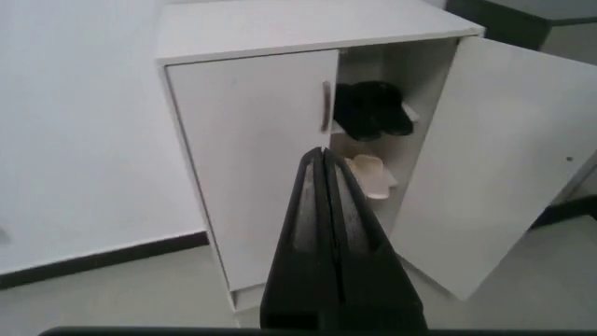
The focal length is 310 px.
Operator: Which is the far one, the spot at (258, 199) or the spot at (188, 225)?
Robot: spot at (188, 225)
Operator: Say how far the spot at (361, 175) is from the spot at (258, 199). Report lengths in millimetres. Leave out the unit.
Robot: 340
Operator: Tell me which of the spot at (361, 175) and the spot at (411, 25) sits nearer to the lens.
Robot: spot at (411, 25)
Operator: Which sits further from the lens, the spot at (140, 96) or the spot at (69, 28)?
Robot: spot at (140, 96)
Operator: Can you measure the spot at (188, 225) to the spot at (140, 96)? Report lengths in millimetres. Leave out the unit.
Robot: 472
